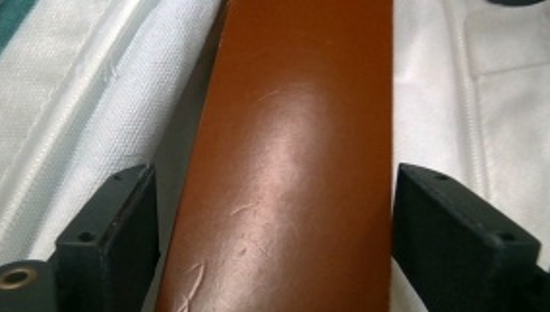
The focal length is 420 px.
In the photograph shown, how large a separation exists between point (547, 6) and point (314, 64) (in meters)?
0.094

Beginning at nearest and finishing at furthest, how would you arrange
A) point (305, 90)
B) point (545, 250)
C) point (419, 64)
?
point (305, 90), point (545, 250), point (419, 64)

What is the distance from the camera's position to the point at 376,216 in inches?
3.46

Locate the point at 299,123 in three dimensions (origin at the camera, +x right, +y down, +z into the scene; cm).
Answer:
(0.5, -0.7, 9.7)

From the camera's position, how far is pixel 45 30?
0.358 ft

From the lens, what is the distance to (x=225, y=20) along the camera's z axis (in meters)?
0.114

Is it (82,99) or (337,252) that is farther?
(82,99)

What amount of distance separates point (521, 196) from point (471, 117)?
0.103 feet

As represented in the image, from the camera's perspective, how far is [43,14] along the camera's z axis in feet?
0.357

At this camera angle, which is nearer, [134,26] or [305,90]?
[305,90]

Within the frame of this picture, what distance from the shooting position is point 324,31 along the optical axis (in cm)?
11.0

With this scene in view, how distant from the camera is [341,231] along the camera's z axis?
86 millimetres

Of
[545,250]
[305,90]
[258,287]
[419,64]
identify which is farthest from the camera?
[419,64]

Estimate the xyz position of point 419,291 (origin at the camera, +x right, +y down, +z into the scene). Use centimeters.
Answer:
(2.9, 2.8, 8.7)

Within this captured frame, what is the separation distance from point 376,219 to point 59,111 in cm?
8.6

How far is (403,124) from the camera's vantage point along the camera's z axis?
5.94 inches

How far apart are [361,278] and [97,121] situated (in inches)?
2.96

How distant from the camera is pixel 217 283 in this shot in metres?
0.079

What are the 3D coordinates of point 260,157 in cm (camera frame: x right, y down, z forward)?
(-0.3, 0.0, 9.2)

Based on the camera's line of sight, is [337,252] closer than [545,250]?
Yes

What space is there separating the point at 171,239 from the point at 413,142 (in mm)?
96

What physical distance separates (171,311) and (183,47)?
0.215ft

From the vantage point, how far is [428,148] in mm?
147
